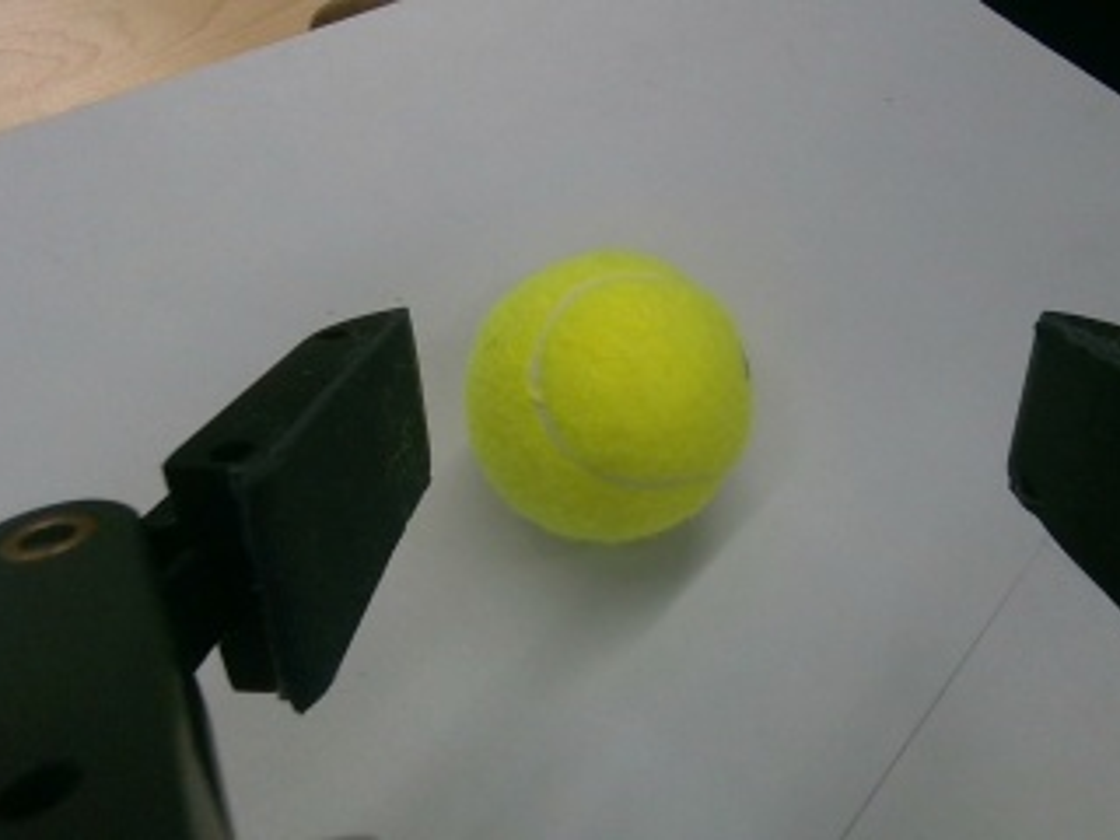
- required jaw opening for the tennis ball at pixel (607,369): 6 cm
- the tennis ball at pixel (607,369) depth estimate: 15 cm
